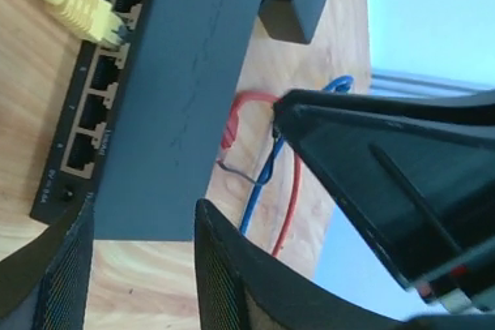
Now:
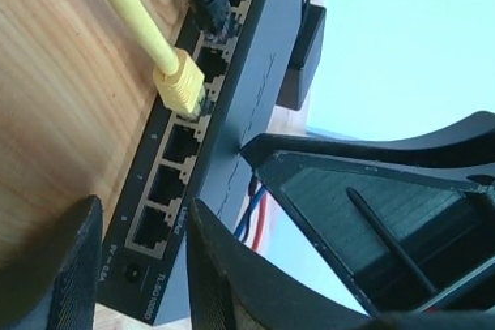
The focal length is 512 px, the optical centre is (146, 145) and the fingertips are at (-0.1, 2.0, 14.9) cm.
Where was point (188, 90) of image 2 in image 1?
[86, 17]
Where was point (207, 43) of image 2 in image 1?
out of view
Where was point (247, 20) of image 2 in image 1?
out of view
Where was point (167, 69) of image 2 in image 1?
[53, 0]
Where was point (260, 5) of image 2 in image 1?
out of view
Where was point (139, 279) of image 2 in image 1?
[72, 199]
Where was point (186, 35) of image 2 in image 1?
out of view
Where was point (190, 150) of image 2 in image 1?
[112, 78]
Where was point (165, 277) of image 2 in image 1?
[93, 194]
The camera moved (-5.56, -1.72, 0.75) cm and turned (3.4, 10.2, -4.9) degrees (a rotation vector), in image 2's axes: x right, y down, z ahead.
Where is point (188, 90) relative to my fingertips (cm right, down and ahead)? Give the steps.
Match in image 1: (86, 17)
Lens distortion: small
Corrected for the turn = (86, 17) rotated by (-3.4, -10.2, 4.9) degrees = (3, 36)
Shift in x = 3 - 188 = -185 px
Pixels from centre = 3 - 146 = -143 px
Depth = (focal length · move right - pixels from centre · move ahead) / shift = (512 · (-5.56) - (-143) · 0.75) / (-185) = (-2846.72 - (-107.25)) / (-185) = -2739.47 / (-185) = 14.8 cm
Right of the camera = (x - centre x) · depth / focal length = (188 - 146) · 14.8 / 512 = 1.2 cm
Down from the camera = (y - centre y) · depth / focal length = (90 - 145) · 14.8 / 512 = -1.6 cm
Offset = (right, down, depth) - fingertips = (1.2, -1.6, 14.8) - (-0.1, 2.0, 14.9) = (1.3, -3.6, -0.1) cm
Between the fingers? no
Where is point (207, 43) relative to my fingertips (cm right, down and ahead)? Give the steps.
Match in image 1: out of view, so can't triangulate
Estimated depth ≈ 17.4 cm
Right of the camera = (x - centre x) · depth / focal length = (207 - 146) · 17.4 / 512 = 2.1 cm
Down from the camera = (y - centre y) · depth / focal length = (43 - 145) · 17.4 / 512 = -3.5 cm
Offset = (right, down, depth) - fingertips = (2.1, -3.5, 17.4) - (-0.1, 2.0, 14.9) = (2.2, -5.5, 2.5) cm
Between the fingers? no
